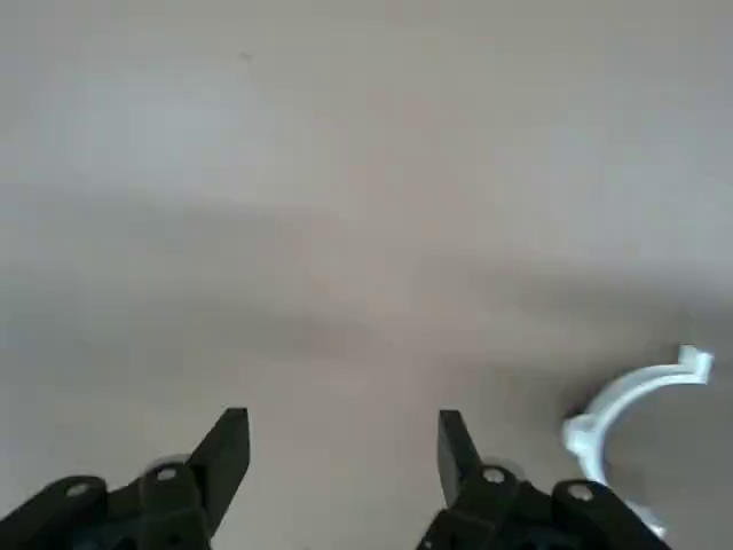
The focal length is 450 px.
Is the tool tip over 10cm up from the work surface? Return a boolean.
true

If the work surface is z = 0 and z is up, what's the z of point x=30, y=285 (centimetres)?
0.0cm

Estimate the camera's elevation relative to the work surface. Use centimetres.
32.1cm

